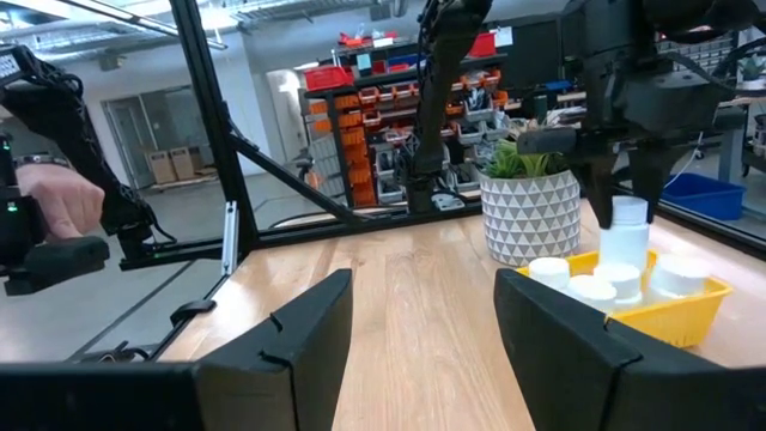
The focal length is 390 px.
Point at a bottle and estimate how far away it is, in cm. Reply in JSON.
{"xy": [624, 244], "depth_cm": 35.8}
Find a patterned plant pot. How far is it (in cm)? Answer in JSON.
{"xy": [530, 205], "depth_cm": 49.7}
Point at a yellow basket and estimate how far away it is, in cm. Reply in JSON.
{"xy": [676, 321], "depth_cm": 31.8}
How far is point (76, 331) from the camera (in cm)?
239.0
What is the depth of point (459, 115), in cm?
216.2
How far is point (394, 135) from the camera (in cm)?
240.6
